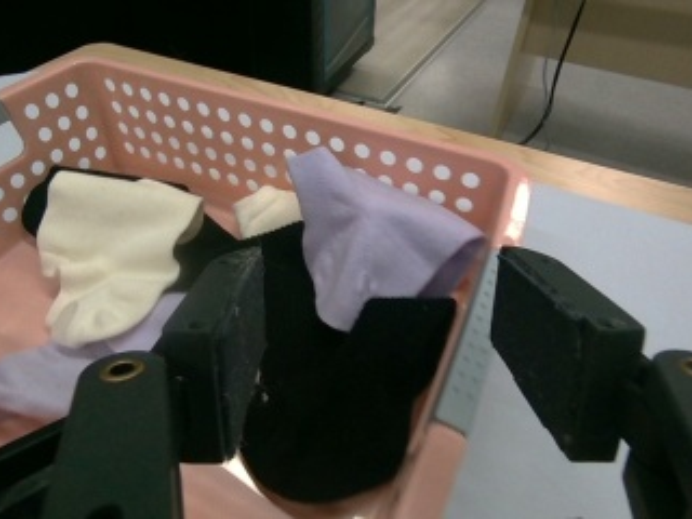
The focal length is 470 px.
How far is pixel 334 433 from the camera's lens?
183mm

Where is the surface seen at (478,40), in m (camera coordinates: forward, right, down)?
(2.127, 0.603, -0.997)

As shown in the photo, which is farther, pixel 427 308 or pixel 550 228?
pixel 550 228

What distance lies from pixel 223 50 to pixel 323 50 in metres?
0.32

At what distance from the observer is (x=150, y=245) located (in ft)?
0.82

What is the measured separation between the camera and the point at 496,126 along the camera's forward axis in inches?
59.60

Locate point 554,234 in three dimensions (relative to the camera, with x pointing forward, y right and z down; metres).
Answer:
(0.313, 0.139, -0.017)

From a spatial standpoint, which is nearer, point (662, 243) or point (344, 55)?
point (662, 243)

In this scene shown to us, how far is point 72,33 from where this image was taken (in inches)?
45.92

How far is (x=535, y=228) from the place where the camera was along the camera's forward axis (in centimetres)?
31.8

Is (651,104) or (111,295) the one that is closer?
(111,295)

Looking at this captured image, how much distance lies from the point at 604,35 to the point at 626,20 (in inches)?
2.14

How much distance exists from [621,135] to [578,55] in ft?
1.74

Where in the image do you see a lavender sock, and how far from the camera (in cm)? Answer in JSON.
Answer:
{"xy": [373, 232], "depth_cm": 21.5}

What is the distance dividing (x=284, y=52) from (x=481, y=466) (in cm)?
145.8

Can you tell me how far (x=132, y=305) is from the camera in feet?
0.77

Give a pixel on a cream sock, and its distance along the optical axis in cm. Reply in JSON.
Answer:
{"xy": [113, 249], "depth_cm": 25.5}

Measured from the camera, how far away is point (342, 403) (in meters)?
0.19

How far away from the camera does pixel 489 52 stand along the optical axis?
79.88 inches

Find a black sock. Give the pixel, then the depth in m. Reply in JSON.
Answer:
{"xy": [351, 411], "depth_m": 0.185}
